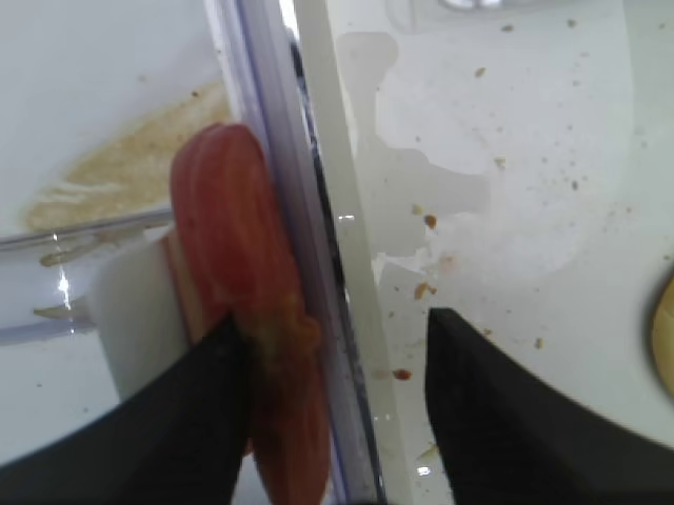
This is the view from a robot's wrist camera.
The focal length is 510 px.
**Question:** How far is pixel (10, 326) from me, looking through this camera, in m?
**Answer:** 0.172 meters

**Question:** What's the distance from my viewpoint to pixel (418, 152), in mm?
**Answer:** 155 millimeters

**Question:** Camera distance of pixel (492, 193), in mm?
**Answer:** 158 millimeters

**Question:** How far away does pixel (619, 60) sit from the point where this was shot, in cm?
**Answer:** 14.7 centimeters

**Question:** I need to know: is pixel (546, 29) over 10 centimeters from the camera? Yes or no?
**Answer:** yes

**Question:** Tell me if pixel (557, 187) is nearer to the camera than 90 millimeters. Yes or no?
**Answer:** no

